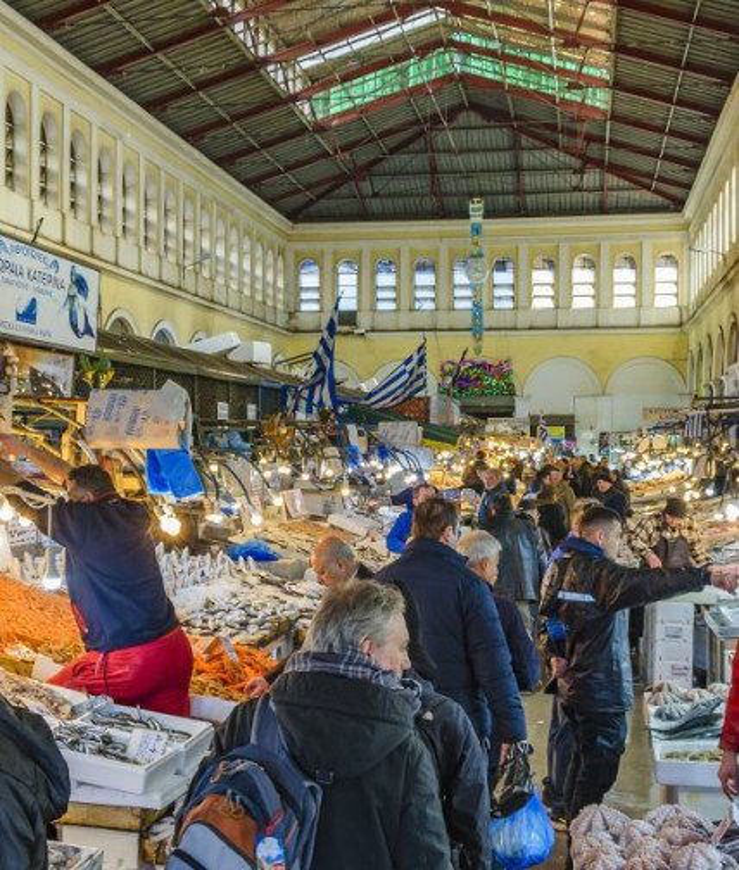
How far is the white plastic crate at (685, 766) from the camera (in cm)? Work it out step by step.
Edge pixels: (653, 763), (718, 763)
True size: about 26.5 cm
Size in pixels = 718 - 653 = 65 px
Focal length: about 1070 px
Depth = focal length * true size / size in pixels = 1070 * 26.5 / 65 = 436.2 cm
